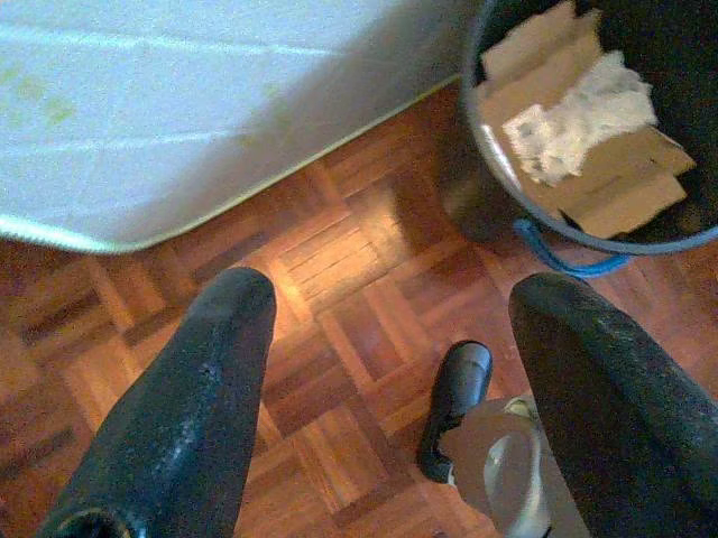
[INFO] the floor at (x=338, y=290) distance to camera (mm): 644
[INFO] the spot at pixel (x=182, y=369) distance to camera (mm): 64
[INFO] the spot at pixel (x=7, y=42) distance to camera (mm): 206
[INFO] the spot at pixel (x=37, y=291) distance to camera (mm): 645
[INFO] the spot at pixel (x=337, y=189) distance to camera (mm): 661
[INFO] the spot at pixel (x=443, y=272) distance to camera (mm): 642
